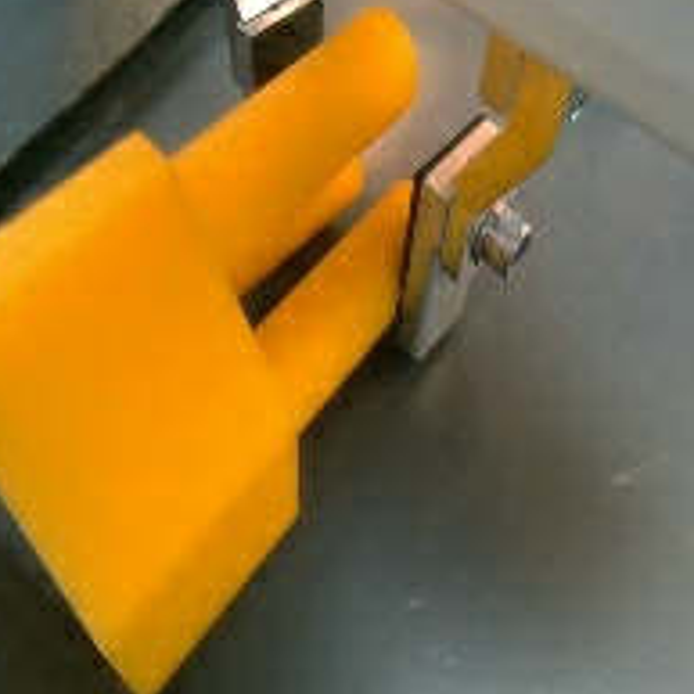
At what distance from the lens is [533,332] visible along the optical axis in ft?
0.486

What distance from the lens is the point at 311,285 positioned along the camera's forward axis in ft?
0.395

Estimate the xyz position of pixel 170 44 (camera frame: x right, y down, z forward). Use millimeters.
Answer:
(-64, -82, 200)

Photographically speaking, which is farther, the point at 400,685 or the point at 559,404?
the point at 559,404

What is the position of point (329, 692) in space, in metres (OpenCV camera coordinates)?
(-0.004, 0.050, 0.108)

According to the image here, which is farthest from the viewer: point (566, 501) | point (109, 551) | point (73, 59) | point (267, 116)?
point (73, 59)

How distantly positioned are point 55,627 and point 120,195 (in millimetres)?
65

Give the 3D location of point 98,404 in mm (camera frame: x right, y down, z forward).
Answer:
(-35, 6, 77)

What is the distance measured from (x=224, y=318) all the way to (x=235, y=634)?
5.2 centimetres

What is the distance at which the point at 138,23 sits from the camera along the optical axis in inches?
7.32

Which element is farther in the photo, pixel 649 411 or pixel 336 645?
pixel 649 411

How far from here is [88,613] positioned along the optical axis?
0.078m

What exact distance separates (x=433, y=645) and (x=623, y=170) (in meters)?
0.126

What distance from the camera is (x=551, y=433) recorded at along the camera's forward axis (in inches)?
5.32

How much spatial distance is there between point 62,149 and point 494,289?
136 millimetres

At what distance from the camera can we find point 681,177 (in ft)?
0.576

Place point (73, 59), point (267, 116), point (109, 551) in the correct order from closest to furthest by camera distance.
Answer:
1. point (109, 551)
2. point (267, 116)
3. point (73, 59)

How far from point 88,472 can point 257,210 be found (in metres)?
0.046

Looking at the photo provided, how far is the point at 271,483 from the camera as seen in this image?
9.9 cm

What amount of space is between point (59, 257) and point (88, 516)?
0.027 m

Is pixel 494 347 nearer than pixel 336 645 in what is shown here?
No

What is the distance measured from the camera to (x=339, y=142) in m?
0.114

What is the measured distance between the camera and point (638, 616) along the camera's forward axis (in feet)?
0.384
